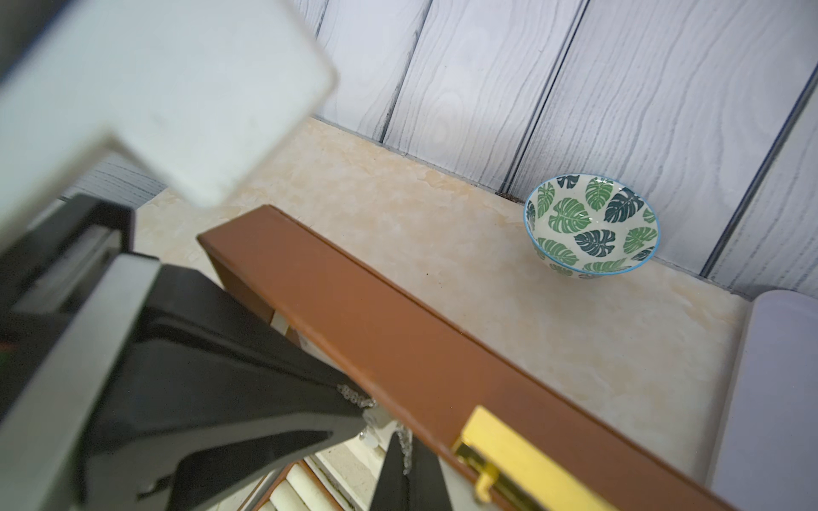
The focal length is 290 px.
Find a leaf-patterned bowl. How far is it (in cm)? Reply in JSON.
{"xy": [592, 226], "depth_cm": 31.1}
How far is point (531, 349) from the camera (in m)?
0.28
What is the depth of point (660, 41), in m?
0.23
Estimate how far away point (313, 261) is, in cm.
9.2
